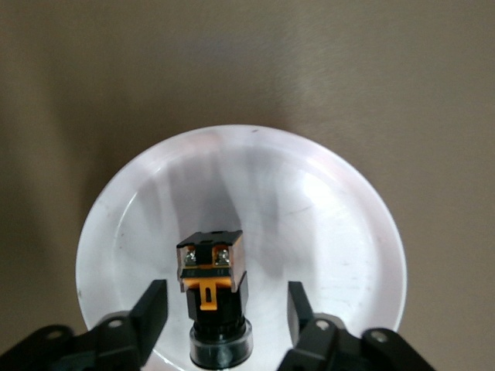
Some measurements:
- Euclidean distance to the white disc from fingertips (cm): 6
